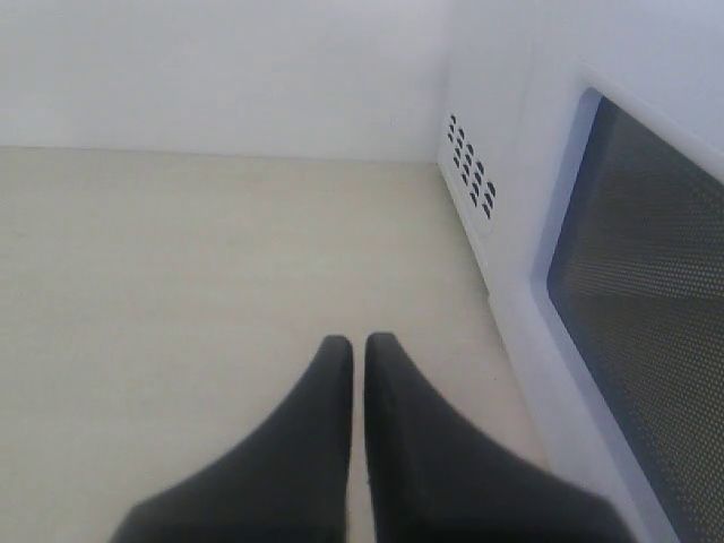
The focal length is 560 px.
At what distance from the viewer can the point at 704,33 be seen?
163 millimetres

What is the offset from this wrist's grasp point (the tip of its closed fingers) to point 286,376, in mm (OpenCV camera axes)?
(-37, 31, 149)

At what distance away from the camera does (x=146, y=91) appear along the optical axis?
451mm

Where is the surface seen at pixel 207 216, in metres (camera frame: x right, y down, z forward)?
(-0.108, -0.021, 0.394)

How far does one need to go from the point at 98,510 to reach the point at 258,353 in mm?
96

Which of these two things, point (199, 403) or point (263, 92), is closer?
point (199, 403)

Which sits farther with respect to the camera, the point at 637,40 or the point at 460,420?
the point at 637,40

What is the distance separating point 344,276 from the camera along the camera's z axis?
341mm

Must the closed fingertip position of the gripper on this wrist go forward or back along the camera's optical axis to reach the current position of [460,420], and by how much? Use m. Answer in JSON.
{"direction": "back", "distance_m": 0.040}

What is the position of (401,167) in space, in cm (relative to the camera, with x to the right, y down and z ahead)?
(3.6, -6.8, 48.5)

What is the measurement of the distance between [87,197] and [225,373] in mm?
215

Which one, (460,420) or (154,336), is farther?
(154,336)

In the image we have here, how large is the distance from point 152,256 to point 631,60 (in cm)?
28.0

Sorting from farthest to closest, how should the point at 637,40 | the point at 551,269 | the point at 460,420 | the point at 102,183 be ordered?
the point at 102,183, the point at 551,269, the point at 637,40, the point at 460,420

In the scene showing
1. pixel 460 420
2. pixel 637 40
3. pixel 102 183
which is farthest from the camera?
pixel 102 183

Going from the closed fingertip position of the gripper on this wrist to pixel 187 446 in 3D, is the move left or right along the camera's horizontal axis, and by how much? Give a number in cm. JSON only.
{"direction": "left", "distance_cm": 7.3}

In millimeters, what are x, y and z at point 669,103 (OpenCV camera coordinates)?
(98, -45, 178)

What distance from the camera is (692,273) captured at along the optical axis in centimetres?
18.3

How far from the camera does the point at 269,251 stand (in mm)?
360

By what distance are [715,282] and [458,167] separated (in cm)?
25.2

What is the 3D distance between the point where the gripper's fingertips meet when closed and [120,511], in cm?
14.1

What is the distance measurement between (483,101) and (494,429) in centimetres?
21.1

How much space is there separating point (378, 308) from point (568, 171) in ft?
0.413

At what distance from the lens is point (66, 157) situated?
1.506 feet

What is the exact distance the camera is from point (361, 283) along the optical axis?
33.7 centimetres

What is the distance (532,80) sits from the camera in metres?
0.285

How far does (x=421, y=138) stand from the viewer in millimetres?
482
